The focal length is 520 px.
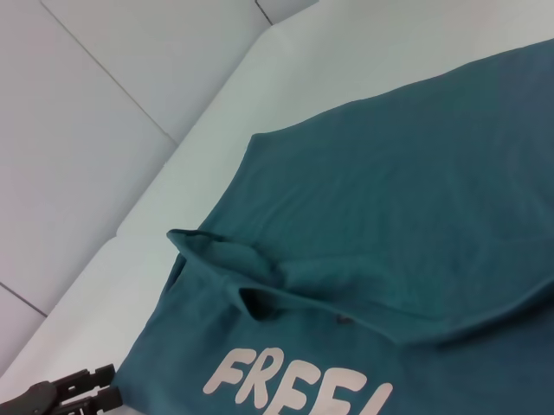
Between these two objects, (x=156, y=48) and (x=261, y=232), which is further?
(x=156, y=48)

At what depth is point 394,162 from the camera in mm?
505

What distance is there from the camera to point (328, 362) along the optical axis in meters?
0.38

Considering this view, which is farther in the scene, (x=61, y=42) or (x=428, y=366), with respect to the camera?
(x=61, y=42)

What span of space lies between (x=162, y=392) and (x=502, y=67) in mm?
435

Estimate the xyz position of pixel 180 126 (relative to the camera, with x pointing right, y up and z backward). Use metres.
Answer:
(-0.197, 0.162, -1.020)

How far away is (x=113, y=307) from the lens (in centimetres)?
68.6

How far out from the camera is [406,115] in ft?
1.81

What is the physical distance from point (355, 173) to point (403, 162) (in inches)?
2.23

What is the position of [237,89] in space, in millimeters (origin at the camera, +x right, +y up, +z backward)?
(-84, 230, -1001)

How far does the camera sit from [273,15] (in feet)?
3.79

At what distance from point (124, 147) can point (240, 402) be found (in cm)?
63.9

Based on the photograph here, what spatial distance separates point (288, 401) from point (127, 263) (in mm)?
447

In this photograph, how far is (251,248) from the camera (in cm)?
55.6

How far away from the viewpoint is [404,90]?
0.59 m

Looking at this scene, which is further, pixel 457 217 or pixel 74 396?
pixel 74 396

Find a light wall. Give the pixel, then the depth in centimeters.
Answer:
[78, 130], 88.2 centimeters

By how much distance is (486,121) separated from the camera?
1.511ft
